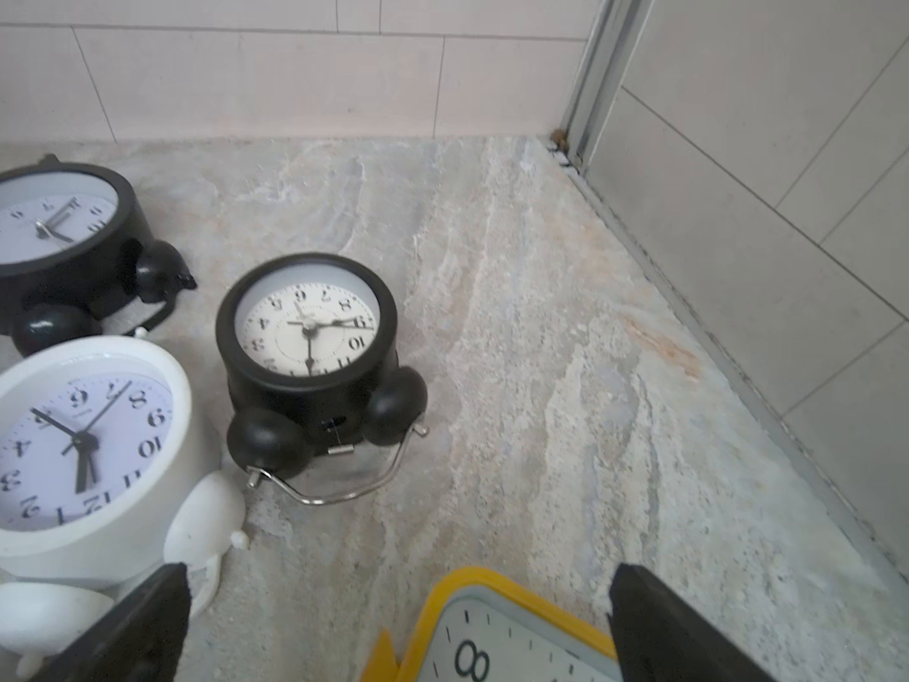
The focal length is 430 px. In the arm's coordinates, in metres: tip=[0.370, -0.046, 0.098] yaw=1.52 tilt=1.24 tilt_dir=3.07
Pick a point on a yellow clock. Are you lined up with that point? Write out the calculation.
Yellow clock: pixel (510, 643)
Where the gripper would land, going straight down: (392, 653)
Offset right in the image ≈ 0.043 m
Offset up in the image ≈ 0.004 m
Image right, in the arm's axes = (cos(yaw), sin(yaw)) = (cos(1.52), sin(1.52)) = (0.051, 0.999)
Image up, in the arm's axes = (-sin(yaw), cos(yaw)) = (-0.999, 0.051)
Move = offset right × image right + offset up × image up = 0.043 × (0.051, 0.999) + 0.004 × (-0.999, 0.051) = (-0.002, 0.043) m
New position = tip + move = (0.370, -0.046) + (-0.002, 0.043) = (0.368, -0.003) m
Length of the move = √((-0.002)² + 0.043²) = 0.043 m
Lined up (within 0.02 m)? 0.043 ≥ 0.02, so no
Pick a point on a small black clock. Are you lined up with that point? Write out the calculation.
Small black clock: pixel (310, 329)
Where the gripper would land, going straight down: (392, 653)
Offset right in the image ≈ -0.043 m
Offset up in the image ≈ 0.111 m
Image right, in the arm's axes = (cos(yaw), sin(yaw)) = (cos(1.52), sin(1.52)) = (0.051, 0.999)
Image up, in the arm's axes = (-sin(yaw), cos(yaw)) = (-0.999, 0.051)
Move = offset right × image right + offset up × image up = -0.043 × (0.051, 0.999) + 0.111 × (-0.999, 0.051) = (-0.113, -0.037) m
New position = tip + move = (0.370, -0.046) + (-0.113, -0.037) = (0.257, -0.083) m
Length of the move = √((-0.113)² + (-0.037)²) = 0.119 m
Lined up (within 0.02 m)? 0.119 ≥ 0.02, so no
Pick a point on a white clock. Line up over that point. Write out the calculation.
White clock: pixel (68, 449)
Where the gripper would land, going straight down: (392, 653)
Offset right in the image ≈ -0.126 m
Offset up in the image ≈ 0.054 m
Image right, in the arm's axes = (cos(yaw), sin(yaw)) = (cos(1.52), sin(1.52)) = (0.051, 0.999)
Image up, in the arm's axes = (-sin(yaw), cos(yaw)) = (-0.999, 0.051)
Move = offset right × image right + offset up × image up = -0.126 × (0.051, 0.999) + 0.054 × (-0.999, 0.051) = (-0.060, -0.123) m
New position = tip + move = (0.370, -0.046) + (-0.060, -0.123) = (0.310, -0.169) m
Length of the move = √((-0.060)² + (-0.123)²) = 0.137 m
Lined up already (within 0.02 m)? 0.137 ≥ 0.02, so no
